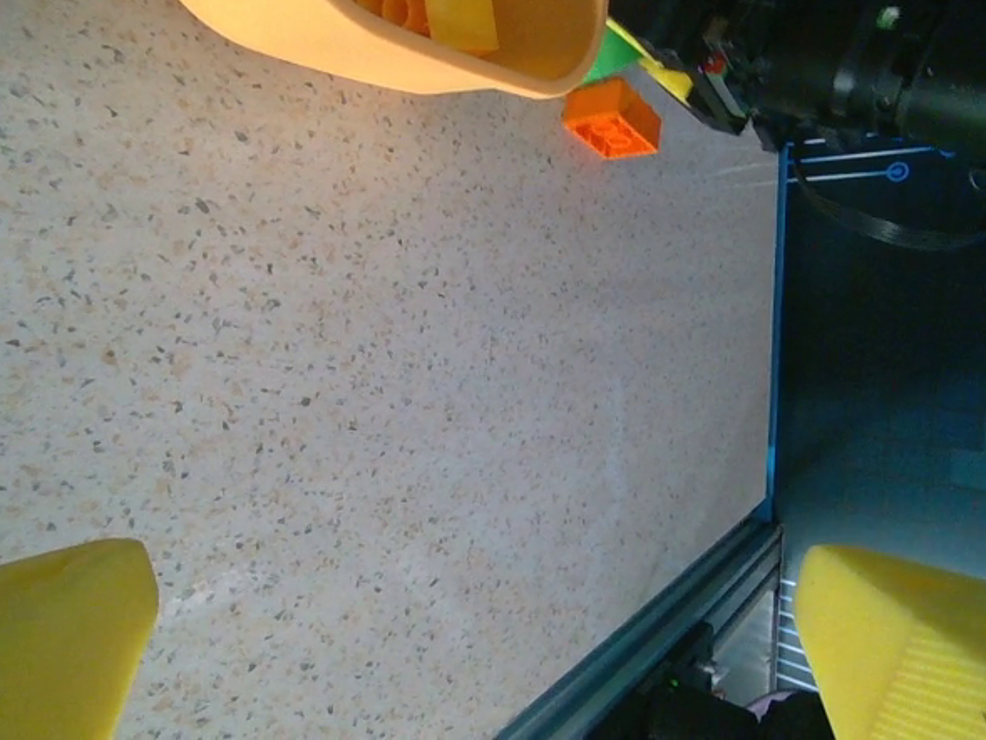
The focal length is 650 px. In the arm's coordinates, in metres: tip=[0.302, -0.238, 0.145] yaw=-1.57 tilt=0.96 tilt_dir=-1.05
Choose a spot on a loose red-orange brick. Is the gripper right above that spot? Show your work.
Loose red-orange brick: pixel (611, 118)
Spot straight below the gripper: (99, 444)
Error right in the picture ≈ 0.240 m
Error up in the picture ≈ 0.134 m
Picture right, in the arm's axes = (cos(yaw), sin(yaw)) = (cos(-1.57), sin(-1.57)) = (0.001, -1.000)
Picture up, in the arm's axes = (-sin(yaw), cos(yaw)) = (1.000, 0.001)
Move = error right * picture right + error up * picture up = 0.240 * (0.001, -1.000) + 0.134 * (1.000, 0.001) = (0.134, -0.240) m
Goal = tip + move = (0.302, -0.238) + (0.134, -0.240) = (0.436, -0.478) m
Length of the move = sqrt(0.134^2 + (-0.240)^2) = 0.275 m
Lined up (within 0.02 m)? 0.275 >= 0.02, so no
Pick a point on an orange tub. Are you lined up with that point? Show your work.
Orange tub: pixel (313, 20)
Spot straight below the gripper: (99, 444)
Error right in the picture ≈ 0.031 m
Error up in the picture ≈ 0.108 m
Picture right, in the arm's axes = (cos(yaw), sin(yaw)) = (cos(-1.57), sin(-1.57)) = (0.001, -1.000)
Picture up, in the arm's axes = (-sin(yaw), cos(yaw)) = (1.000, 0.001)
Move = error right * picture right + error up * picture up = 0.031 * (0.001, -1.000) + 0.108 * (1.000, 0.001) = (0.108, -0.031) m
Goal = tip + move = (0.302, -0.238) + (0.108, -0.031) = (0.410, -0.269) m
Length of the move = sqrt(0.108^2 + (-0.031)^2) = 0.112 m
Lined up (within 0.02 m)? 0.112 >= 0.02, so no
